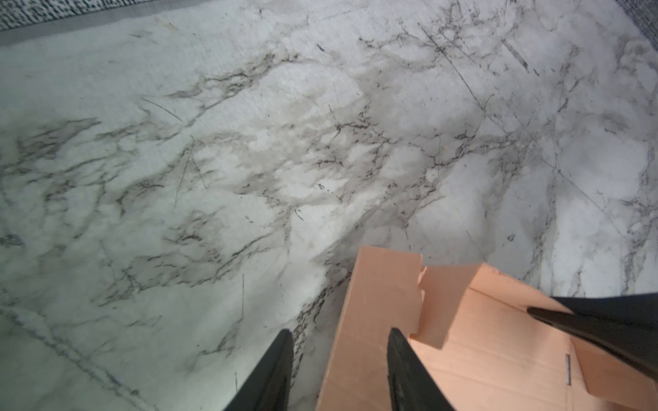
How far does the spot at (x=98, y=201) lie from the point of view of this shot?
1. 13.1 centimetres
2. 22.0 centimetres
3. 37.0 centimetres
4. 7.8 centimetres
1. 13.1 centimetres
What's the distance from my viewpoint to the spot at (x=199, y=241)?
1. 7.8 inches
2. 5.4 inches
2. 5.4 inches
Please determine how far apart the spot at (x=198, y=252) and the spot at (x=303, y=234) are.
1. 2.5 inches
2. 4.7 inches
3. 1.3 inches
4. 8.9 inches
1. 2.5 inches
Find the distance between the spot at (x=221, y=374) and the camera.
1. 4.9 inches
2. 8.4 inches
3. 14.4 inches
1. 4.9 inches
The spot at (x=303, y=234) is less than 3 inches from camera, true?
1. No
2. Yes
1. No
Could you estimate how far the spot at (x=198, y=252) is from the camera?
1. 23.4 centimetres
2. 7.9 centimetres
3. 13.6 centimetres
3. 13.6 centimetres
